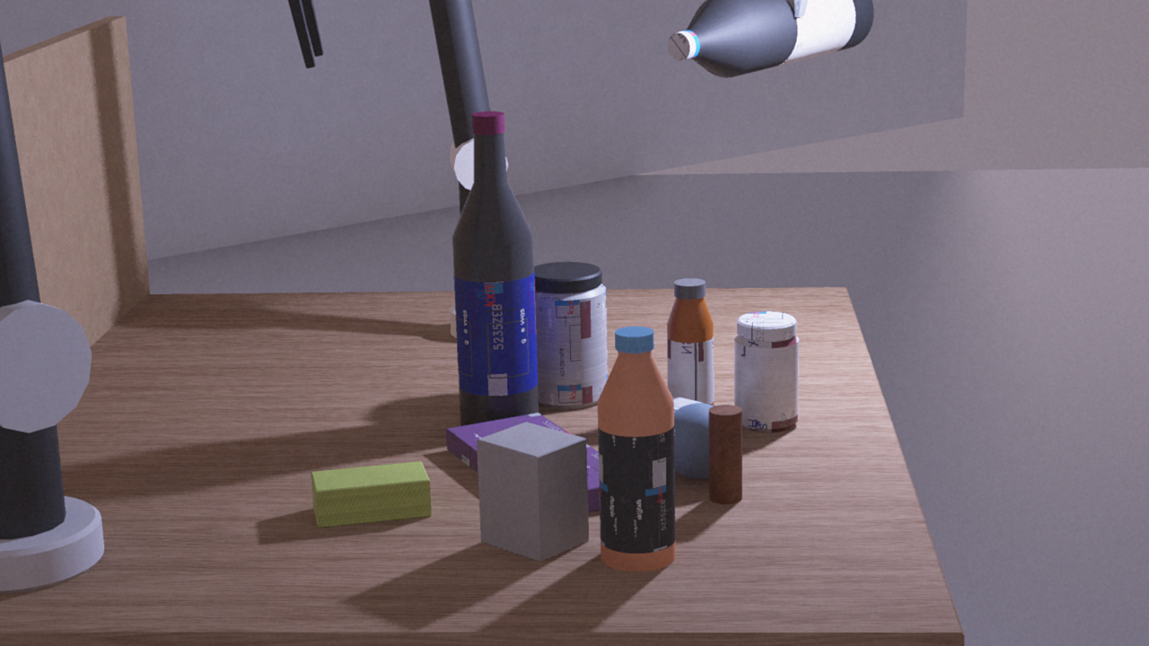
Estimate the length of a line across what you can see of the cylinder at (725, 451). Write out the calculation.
Real size ≈ 8.5 cm
Edge pixels: (725, 405), (725, 503)
Apparent size = 503 − 405 = 98 px
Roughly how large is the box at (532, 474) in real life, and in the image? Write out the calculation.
Real size ≈ 11.0 cm
Edge pixels: (531, 423), (534, 559)
Apparent size = √((534 − 531)² + (559 − 423)²) = 136 px
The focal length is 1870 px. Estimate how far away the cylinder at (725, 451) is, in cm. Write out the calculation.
Distance from the camera = focal length × real size ÷ apparent size = 1870 × 8.5 ÷ 98 = 162.2 cm
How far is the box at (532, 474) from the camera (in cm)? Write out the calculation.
Distance from the camera = focal length × real size ÷ apparent size = 1870 × 11.0 ÷ 136 = 151.2 cm
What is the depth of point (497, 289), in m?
1.735
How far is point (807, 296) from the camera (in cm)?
224.0
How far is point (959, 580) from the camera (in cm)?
293.3
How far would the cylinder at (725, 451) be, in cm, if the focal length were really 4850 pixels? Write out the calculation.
Distance from the camera = focal length × real size ÷ apparent size = 4850 × 8.5 ÷ 98 = 420.7 cm
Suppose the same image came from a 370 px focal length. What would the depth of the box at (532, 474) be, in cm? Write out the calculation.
Distance from the camera = focal length × real size ÷ apparent size = 370 × 11.0 ÷ 136 = 29.9 cm
